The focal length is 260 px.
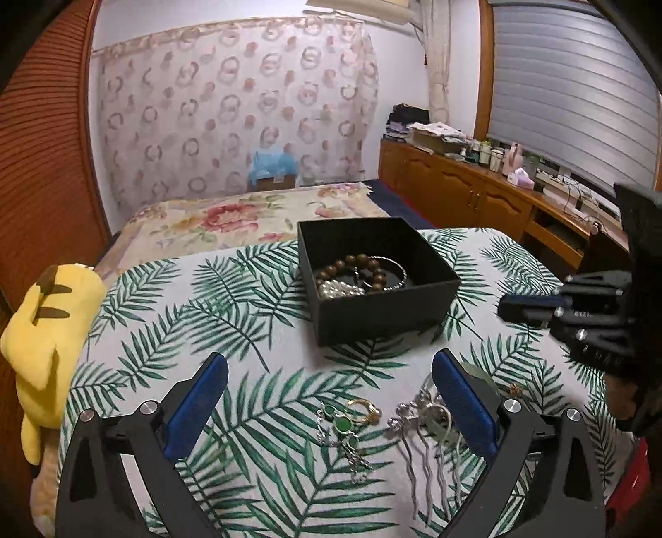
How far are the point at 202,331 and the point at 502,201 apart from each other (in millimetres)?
1487

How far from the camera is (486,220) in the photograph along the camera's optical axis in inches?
49.76

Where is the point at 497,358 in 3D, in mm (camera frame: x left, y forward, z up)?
(-162, 202, -75)

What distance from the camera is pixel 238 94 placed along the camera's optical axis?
1443 mm

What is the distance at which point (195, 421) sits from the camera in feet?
0.239

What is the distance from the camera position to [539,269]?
0.333 metres

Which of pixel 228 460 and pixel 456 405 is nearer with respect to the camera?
pixel 456 405

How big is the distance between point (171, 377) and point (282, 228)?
0.884m

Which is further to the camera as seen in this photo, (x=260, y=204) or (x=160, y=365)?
(x=260, y=204)

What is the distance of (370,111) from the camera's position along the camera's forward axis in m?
1.831

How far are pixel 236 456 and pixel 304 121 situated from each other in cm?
216.0

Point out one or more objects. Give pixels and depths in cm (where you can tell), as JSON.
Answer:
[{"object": "silver hair comb", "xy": [407, 414], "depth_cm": 15.2}, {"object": "gold ring", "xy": [374, 416]}, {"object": "wooden cabinet", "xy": [470, 198], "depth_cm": 133.9}, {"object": "yellow plush toy", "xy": [45, 322]}, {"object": "floral bedspread", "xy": [231, 219], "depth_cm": 106.0}, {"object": "black box", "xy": [389, 314], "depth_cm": 20.3}]

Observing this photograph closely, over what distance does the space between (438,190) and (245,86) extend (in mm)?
1639

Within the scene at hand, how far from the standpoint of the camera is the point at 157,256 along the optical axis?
2.560ft

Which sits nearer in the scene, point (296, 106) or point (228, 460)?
point (228, 460)

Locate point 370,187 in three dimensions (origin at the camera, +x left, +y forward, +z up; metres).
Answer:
(-0.232, 1.425, 0.557)

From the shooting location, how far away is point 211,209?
3.663 feet

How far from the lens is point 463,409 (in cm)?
7.7
